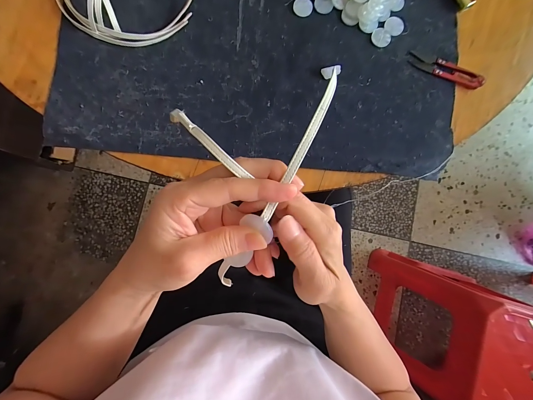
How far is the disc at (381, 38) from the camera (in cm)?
33.3
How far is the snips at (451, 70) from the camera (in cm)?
33.4
